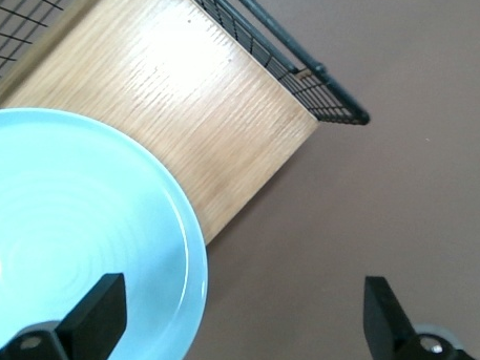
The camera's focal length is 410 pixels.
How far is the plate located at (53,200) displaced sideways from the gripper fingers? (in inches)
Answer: Left by 4.6 in.
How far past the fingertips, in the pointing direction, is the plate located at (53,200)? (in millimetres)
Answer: Approx. 74 mm.
